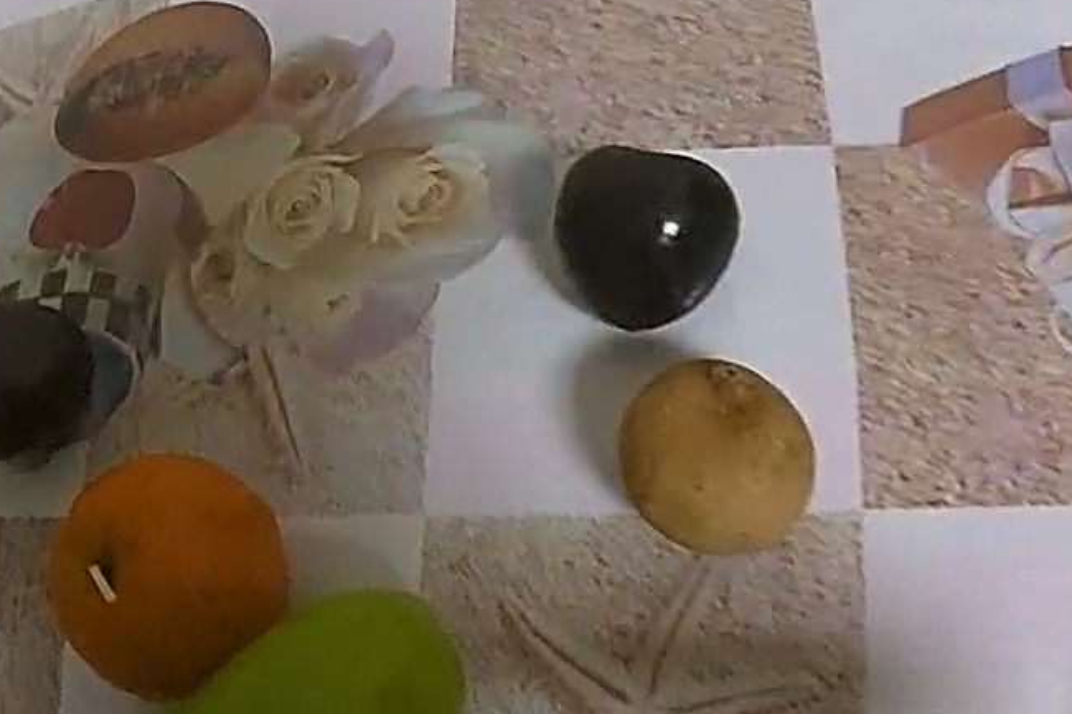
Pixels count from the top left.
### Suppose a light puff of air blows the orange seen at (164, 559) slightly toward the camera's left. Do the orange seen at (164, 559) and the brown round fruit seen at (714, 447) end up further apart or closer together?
Further apart

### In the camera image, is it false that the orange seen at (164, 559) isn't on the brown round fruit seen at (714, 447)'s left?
Yes

